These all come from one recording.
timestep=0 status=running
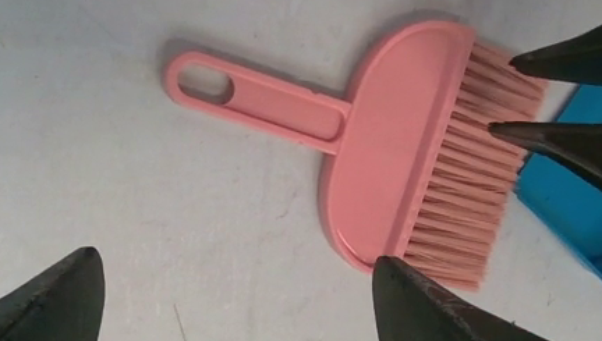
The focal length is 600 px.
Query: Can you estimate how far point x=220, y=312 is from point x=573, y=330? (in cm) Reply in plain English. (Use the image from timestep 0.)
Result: About 24 centimetres, straight-line.
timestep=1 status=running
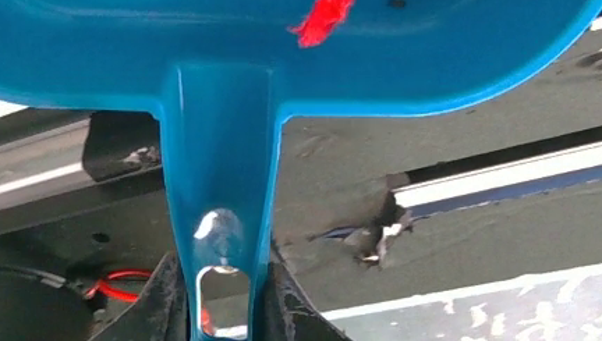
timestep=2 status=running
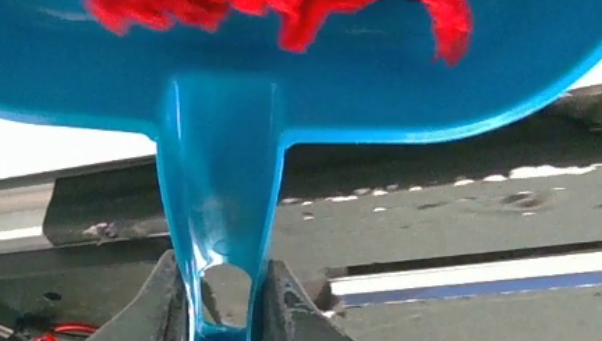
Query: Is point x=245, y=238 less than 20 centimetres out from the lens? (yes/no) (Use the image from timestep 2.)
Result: yes
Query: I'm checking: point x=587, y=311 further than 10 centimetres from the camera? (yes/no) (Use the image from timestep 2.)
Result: yes
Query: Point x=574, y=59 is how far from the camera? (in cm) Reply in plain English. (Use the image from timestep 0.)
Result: That's 24 centimetres.
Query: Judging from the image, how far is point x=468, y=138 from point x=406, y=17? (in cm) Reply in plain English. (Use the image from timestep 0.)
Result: Just about 7 centimetres.
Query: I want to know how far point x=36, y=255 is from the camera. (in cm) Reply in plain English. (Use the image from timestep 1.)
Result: 20 centimetres.
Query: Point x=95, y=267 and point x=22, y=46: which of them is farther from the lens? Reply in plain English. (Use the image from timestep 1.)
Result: Point x=95, y=267 is farther.
